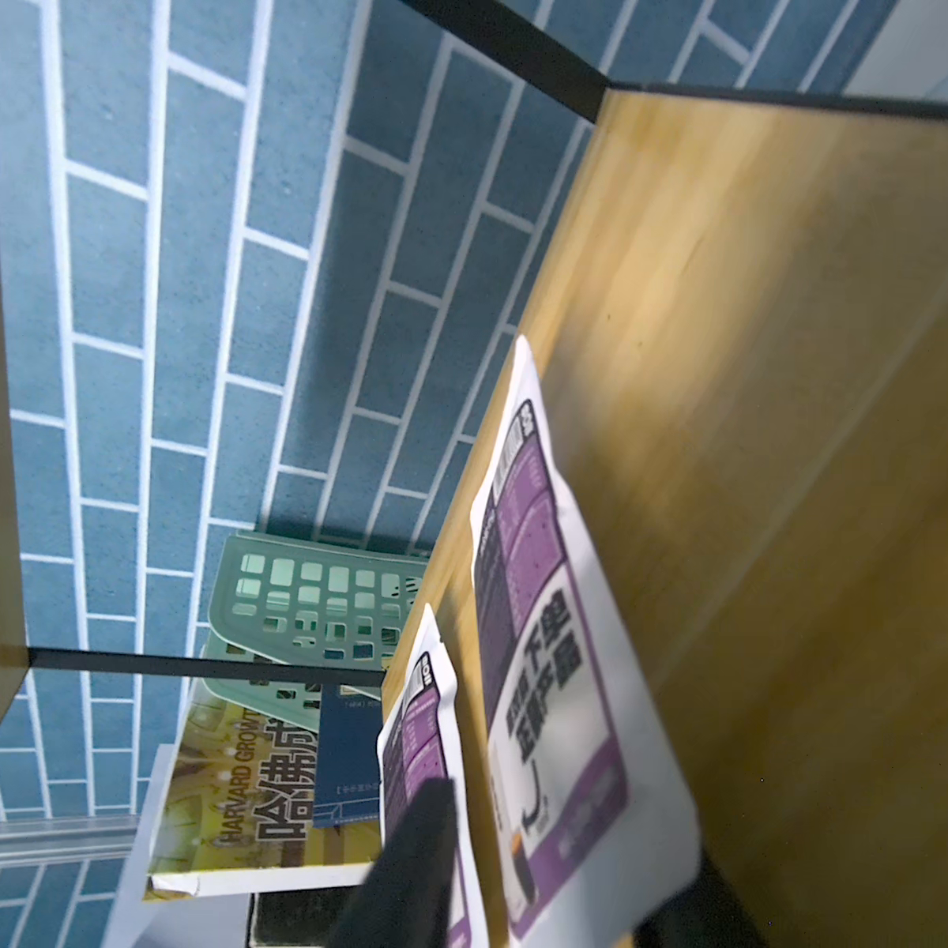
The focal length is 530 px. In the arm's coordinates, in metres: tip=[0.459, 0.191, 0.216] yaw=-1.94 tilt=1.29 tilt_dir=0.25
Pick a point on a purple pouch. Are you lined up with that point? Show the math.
Purple pouch: at (544, 682)
Spot straight below the gripper: (526, 793)
Gap right in the image ≈ 0.006 m
Gap up in the image ≈ 0.016 m
Image right, in the arm's axes = (cos(yaw), sin(yaw)) = (cos(-1.94), sin(-1.94)) = (-0.361, -0.933)
Image up, in the arm's axes = (-sin(yaw), cos(yaw)) = (0.933, -0.361)
Move = gap right * image right + gap up * image up = 0.006 * (-0.361, -0.933) + 0.016 * (0.933, -0.361) = (0.013, -0.011) m
Goal = tip + move = (0.459, 0.191) + (0.013, -0.011) = (0.472, 0.180) m
Distance to move = sqrt(0.013^2 + (-0.011)^2) = 0.017 m
Lined up (within 0.02 m)? 0.017 < 0.02, so yes
